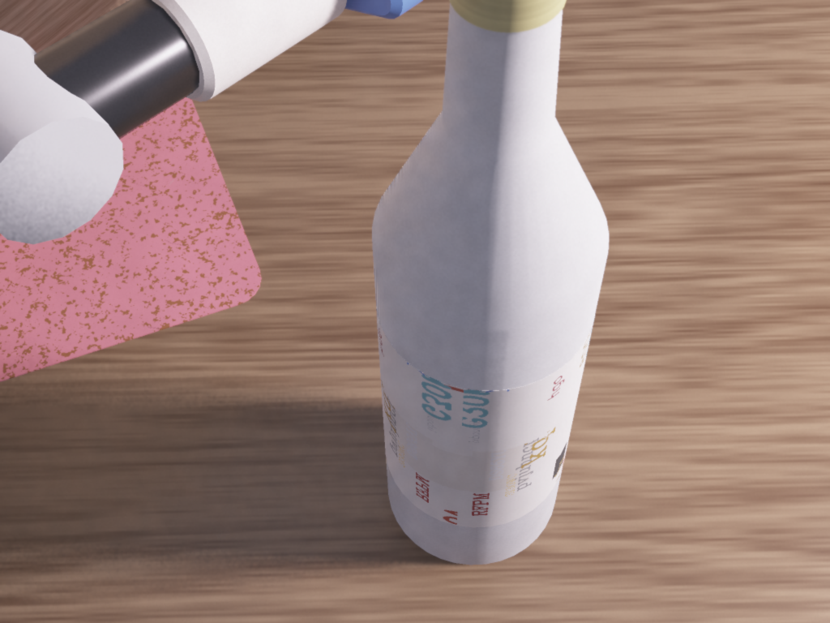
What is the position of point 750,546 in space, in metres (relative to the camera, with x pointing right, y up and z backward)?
(0.147, -0.103, -0.512)

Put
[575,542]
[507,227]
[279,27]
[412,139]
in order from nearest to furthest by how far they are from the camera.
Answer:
1. [507,227]
2. [279,27]
3. [575,542]
4. [412,139]

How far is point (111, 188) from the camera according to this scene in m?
0.438

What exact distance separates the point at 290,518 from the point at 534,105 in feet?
0.892

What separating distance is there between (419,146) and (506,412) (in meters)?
0.101

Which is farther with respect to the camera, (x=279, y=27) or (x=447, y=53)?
(x=279, y=27)

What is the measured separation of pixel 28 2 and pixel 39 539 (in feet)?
0.825

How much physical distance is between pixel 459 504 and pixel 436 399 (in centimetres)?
7.8

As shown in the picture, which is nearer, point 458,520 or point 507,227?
point 507,227

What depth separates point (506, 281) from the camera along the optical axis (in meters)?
0.346

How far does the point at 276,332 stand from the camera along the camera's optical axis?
0.577 m

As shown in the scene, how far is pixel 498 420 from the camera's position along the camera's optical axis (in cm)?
40.2

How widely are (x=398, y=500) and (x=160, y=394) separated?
13.5cm

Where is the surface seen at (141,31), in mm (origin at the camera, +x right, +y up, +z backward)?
(-102, 104, -436)

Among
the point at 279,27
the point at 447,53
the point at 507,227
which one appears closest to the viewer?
the point at 447,53

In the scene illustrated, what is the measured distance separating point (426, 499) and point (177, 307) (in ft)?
0.613

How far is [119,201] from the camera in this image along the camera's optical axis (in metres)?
0.624

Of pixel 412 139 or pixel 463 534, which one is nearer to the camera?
pixel 463 534

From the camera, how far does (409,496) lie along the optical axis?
479 mm

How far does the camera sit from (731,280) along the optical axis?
1.944 ft

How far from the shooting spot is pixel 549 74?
30.6cm

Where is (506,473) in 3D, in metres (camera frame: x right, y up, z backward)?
(0.034, -0.060, -0.437)

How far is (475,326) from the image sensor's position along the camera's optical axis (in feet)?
1.163
